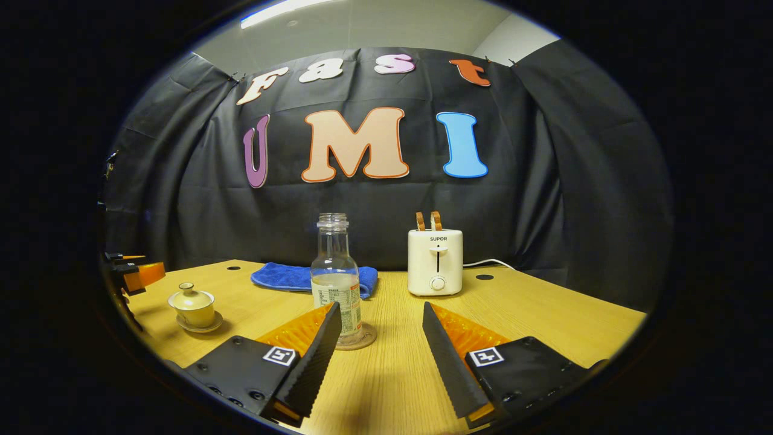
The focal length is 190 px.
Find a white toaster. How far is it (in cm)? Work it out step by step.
Position in the image: (436, 261)
Edge pixels: (408, 262), (462, 262)
Size in the image = 462 - 408 = 54 px
True size ≈ 12.3 cm
Depth = focal length * true size / size in the image = 190 * 12.3 / 54 = 43.3 cm
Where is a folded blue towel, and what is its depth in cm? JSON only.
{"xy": [290, 277], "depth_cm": 47.5}
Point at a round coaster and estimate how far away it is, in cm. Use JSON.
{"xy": [364, 338], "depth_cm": 23.9}
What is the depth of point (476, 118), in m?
0.619
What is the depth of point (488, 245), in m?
0.636
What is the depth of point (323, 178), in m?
0.658
